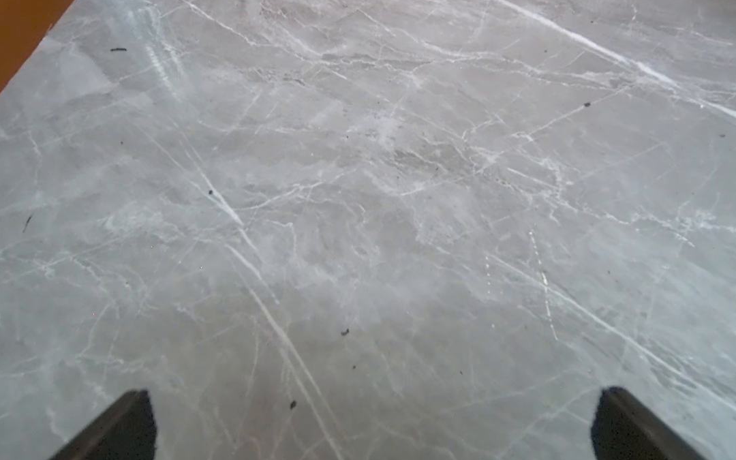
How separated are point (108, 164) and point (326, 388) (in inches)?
6.49

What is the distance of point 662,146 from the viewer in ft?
0.645

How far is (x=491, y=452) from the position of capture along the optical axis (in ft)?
0.499

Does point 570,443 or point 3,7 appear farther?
point 3,7

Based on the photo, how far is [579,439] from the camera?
0.150m

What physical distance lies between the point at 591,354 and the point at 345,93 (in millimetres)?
162

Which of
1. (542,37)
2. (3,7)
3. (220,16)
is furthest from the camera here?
(3,7)

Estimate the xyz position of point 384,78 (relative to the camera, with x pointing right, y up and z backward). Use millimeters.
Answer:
(8, 79, -245)

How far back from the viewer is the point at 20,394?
185mm

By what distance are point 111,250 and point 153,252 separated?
2.1 centimetres

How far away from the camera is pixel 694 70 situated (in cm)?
21.6

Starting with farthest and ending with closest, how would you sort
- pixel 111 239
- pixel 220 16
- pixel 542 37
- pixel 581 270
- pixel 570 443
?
1. pixel 220 16
2. pixel 542 37
3. pixel 111 239
4. pixel 581 270
5. pixel 570 443

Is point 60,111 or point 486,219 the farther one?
point 60,111

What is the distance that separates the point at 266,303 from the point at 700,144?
7.68 inches

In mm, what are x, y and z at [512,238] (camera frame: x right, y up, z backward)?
(58, -2, -186)

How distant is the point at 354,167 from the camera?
0.216 m

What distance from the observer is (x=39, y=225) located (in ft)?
0.742

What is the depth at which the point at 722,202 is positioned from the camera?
0.180m

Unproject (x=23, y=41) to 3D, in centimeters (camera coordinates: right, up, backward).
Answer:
(-27.6, 14.2, -35.3)

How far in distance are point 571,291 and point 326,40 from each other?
0.191m

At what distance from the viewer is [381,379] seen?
0.168 meters

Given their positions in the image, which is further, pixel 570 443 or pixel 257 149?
pixel 257 149

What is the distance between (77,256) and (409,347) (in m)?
0.154
